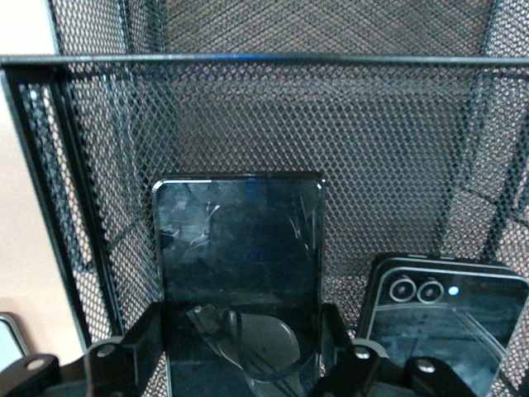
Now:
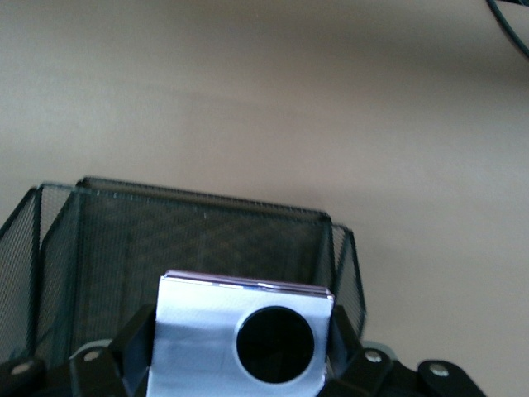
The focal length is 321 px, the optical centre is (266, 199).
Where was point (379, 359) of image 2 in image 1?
on the gripper
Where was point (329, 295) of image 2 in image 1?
moved
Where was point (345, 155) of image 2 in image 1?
out of view
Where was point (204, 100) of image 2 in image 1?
out of view
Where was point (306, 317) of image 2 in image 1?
moved
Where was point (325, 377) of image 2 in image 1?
moved
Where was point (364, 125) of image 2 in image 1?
out of view
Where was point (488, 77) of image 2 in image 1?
out of view
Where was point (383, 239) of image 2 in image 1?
out of view
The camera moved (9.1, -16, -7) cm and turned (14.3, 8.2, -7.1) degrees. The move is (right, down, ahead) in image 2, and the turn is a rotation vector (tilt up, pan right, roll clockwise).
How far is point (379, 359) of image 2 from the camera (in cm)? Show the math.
In image 1: it moves with the camera, so can't triangulate
Depth by eye ≈ 10.5 cm
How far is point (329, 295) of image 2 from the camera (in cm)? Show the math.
In image 1: it moved, so can't triangulate
Depth by eye ≈ 13.8 cm
